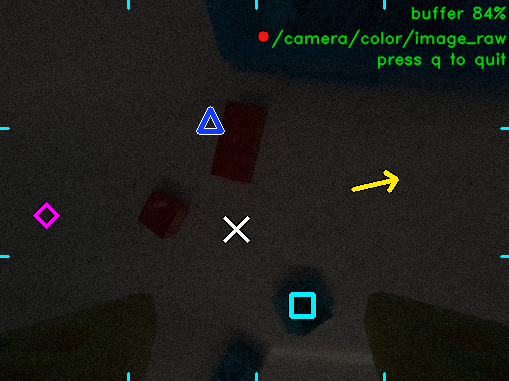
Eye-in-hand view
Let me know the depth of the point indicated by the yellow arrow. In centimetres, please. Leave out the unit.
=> 23.7
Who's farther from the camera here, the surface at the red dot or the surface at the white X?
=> surface at the white X
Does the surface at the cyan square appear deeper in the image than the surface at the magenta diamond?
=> No
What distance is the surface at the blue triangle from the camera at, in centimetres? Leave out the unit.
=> 28.3
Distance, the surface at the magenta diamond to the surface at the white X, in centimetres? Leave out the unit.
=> 22.5
